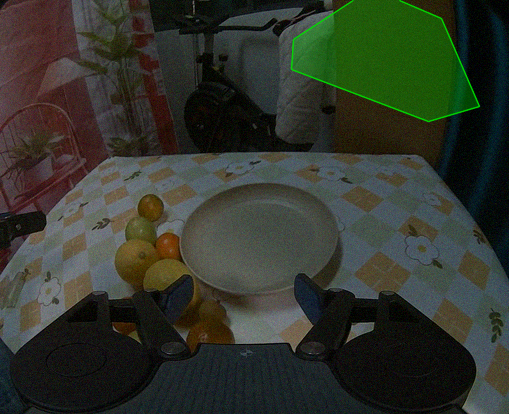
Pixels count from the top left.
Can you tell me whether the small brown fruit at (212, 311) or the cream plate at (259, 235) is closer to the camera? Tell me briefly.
The closer one is the small brown fruit.
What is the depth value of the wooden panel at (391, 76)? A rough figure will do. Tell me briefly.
41 centimeters, roughly.
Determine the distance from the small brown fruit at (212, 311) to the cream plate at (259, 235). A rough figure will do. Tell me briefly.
approx 13 centimeters
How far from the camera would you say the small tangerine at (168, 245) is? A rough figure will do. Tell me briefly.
Looks like 28 centimeters.
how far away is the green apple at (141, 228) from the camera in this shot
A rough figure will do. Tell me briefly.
I'd estimate 30 centimeters.
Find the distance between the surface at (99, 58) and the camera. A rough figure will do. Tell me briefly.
Somewhere near 69 centimeters.
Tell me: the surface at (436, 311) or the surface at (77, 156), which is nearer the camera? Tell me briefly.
That's the surface at (436, 311).
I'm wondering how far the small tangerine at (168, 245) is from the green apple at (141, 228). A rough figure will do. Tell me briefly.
That's roughly 5 centimeters.
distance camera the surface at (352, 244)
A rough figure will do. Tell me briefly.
Around 29 centimeters.
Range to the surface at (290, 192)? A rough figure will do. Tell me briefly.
It's about 35 centimeters away.
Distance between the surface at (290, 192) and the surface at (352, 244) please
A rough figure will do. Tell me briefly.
My estimate is 12 centimeters.
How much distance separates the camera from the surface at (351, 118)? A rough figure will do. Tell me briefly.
About 55 centimeters from the camera.
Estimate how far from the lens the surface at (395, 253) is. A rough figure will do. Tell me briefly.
26 centimeters or so.
